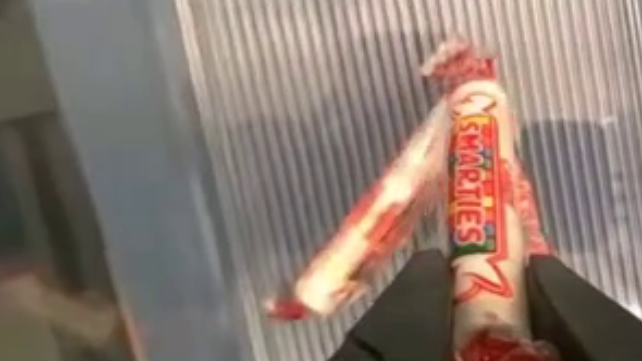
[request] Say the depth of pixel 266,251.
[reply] Pixel 266,251 sits about 19.1cm away.
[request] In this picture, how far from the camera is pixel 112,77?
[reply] About 18.9cm from the camera.
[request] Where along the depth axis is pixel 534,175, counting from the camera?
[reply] Its depth is about 18.0cm.
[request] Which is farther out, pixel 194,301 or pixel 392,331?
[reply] My answer is pixel 194,301.
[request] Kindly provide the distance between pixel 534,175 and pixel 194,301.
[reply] About 9.6cm, straight-line.
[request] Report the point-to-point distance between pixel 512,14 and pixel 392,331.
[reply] approx 12.1cm
